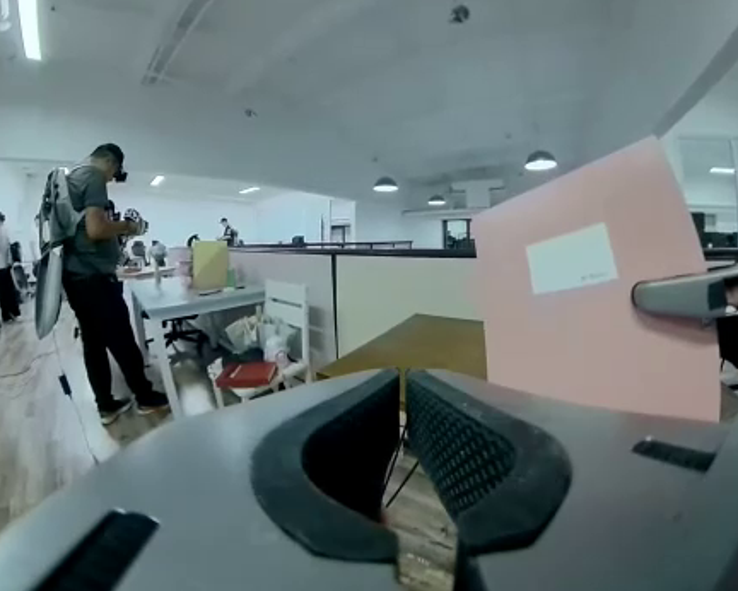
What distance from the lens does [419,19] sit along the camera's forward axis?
1740 mm

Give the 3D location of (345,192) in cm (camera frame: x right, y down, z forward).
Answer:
(-55.3, -231.9, 549.5)

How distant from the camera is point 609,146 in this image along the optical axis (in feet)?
8.03

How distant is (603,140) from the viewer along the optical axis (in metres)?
2.56

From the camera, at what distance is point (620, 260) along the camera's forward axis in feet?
0.57

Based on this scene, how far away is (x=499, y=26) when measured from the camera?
5.408 feet

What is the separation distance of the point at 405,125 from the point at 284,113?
2.22 m

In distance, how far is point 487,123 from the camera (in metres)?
3.74

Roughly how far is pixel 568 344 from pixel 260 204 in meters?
7.59

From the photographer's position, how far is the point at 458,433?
0.08 metres

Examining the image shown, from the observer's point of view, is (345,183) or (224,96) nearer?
(224,96)

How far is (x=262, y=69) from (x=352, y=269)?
3.38 metres

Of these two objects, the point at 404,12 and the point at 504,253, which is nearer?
the point at 504,253

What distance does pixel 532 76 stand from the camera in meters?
2.34

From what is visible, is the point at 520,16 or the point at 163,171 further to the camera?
the point at 163,171

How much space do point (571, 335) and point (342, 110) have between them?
468.3 cm

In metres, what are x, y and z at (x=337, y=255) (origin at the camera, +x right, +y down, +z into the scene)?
(-0.171, -0.212, 1.365)
